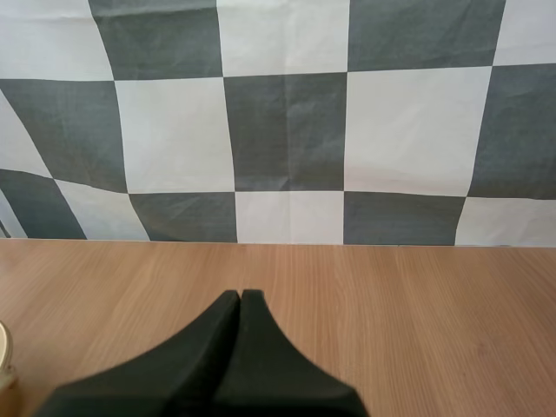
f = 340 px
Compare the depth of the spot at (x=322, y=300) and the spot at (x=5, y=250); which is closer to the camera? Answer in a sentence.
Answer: I'd say the spot at (x=322, y=300).
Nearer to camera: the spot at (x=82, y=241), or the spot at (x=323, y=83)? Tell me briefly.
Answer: Closer: the spot at (x=323, y=83)
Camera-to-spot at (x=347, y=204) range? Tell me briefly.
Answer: 473mm from the camera.
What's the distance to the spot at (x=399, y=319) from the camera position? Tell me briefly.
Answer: About 372mm from the camera.
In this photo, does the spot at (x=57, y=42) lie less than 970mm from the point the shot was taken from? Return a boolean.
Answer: True
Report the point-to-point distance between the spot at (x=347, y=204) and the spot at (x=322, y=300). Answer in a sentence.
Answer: The distance is about 144mm.
